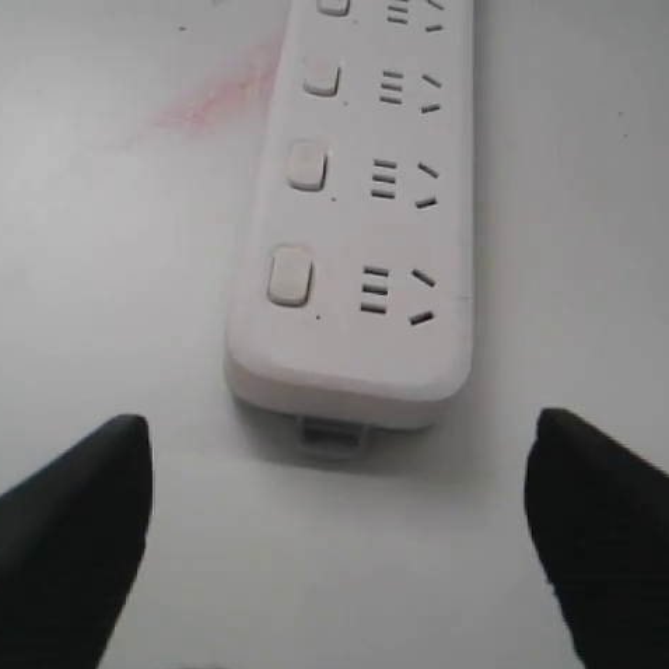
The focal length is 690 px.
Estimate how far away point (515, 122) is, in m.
0.286
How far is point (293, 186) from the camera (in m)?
0.206
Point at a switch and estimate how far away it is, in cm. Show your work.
Position in the image: (293, 266)
Endpoints: (270, 272), (310, 279)
Apparent size = sqrt((310 - 270)^2 + (279 - 272)^2) = 41 px
True size ≈ 1.1 cm
Depth = focal length * true size / apparent size = 690 * 1.1 / 41 = 18.5 cm
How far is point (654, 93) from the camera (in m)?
0.307
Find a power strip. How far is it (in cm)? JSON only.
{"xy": [349, 325], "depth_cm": 18.5}
